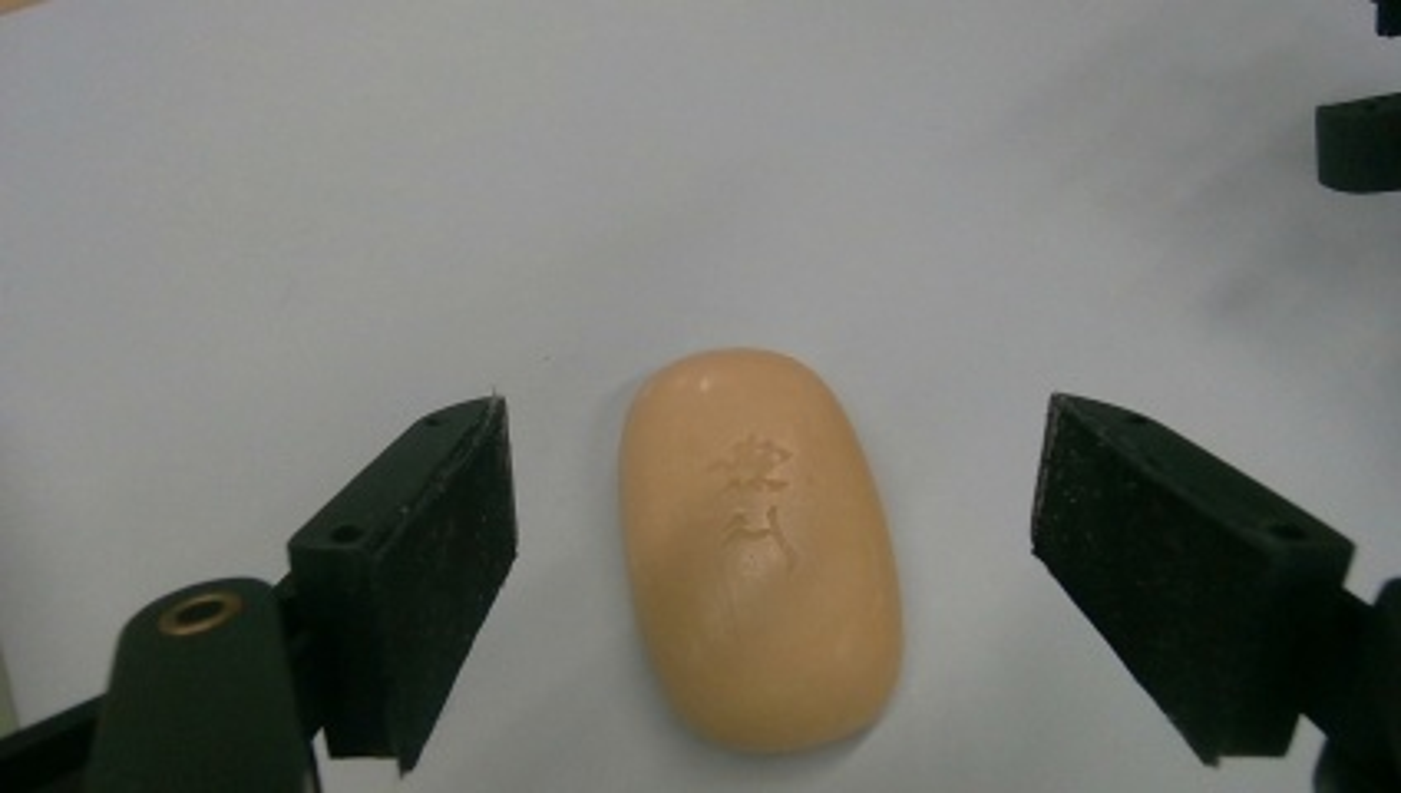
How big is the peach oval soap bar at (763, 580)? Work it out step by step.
Actual span ≈ 8.8 cm
Endpoints: (723, 352), (794, 752)
Apparent span = √((794 - 723)² + (752 - 352)²) = 406 px
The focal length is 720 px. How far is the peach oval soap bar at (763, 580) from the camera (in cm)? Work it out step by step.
Distance = focal length × actual span / apparent span = 720 × 8.8 / 406 = 15.6 cm
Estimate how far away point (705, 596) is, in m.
0.142
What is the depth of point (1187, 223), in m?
0.232
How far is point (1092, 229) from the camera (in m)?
0.230
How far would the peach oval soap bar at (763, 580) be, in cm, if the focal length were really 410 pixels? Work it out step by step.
Distance = focal length × actual span / apparent span = 410 × 8.8 / 406 = 8.9 cm
